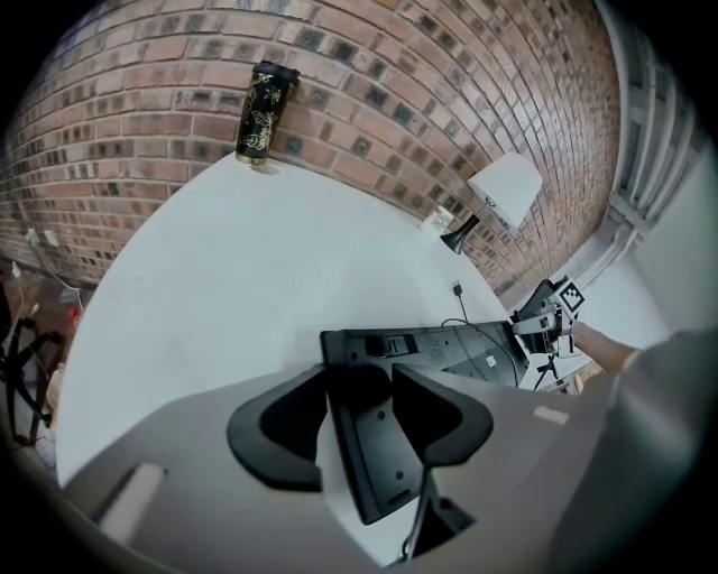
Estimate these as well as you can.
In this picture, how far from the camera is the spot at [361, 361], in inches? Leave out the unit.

4

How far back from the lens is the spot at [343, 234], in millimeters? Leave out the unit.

246

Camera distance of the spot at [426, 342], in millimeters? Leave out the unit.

129

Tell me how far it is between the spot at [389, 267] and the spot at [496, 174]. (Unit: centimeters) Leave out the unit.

45

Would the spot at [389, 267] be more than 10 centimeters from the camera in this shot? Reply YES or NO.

YES

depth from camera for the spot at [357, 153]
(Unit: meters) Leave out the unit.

0.36

